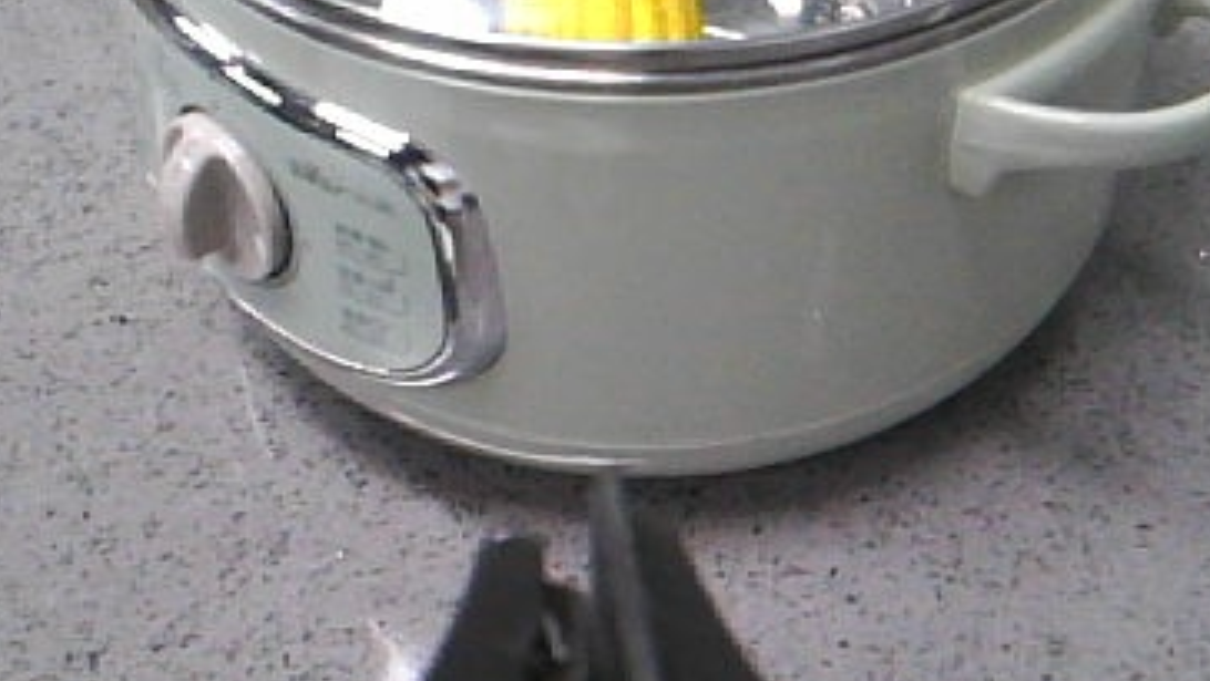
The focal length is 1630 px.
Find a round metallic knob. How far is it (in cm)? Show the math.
Location: (224, 214)
Endpoints: (175, 121), (255, 281)
Apparent size = √((255 − 175)² + (281 − 121)²) = 179 px
Real size ≈ 3.8 cm
Depth = focal length × real size ÷ apparent size = 1630 × 3.8 ÷ 179 = 34.6 cm
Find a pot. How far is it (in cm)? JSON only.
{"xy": [719, 244], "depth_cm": 31.7}
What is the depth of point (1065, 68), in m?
0.316
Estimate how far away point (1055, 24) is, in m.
0.314
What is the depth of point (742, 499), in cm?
38.8
